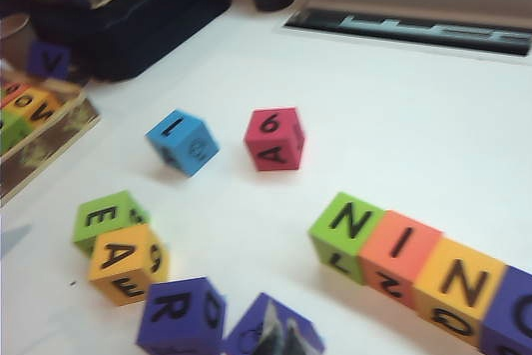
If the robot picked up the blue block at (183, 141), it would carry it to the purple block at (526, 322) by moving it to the right in the frame.
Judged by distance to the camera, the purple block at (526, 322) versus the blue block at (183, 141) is closer.
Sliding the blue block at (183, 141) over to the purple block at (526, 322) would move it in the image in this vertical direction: down.
